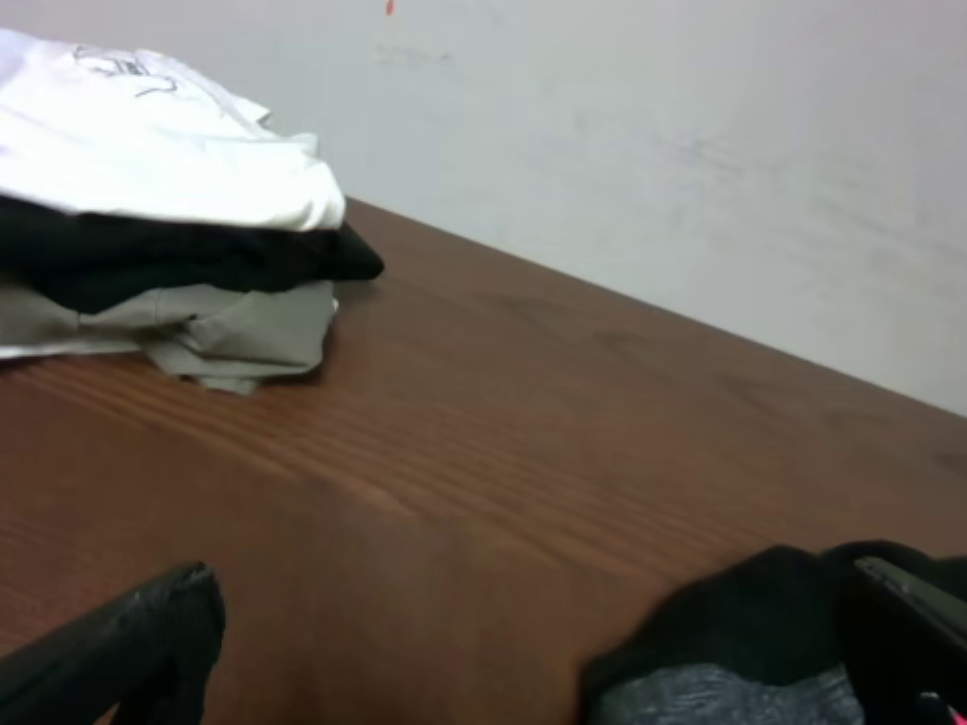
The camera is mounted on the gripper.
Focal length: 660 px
**Question:** In a left-right mirrored copy of this photo, which side shows the beige cloth at pixel column 230, row 339, right or left?
**Answer:** right

**Question:** Gust hitting the white garment at pixel column 73, row 127 on its outward-facing side: would it move left or right in the photo?
**Answer:** right

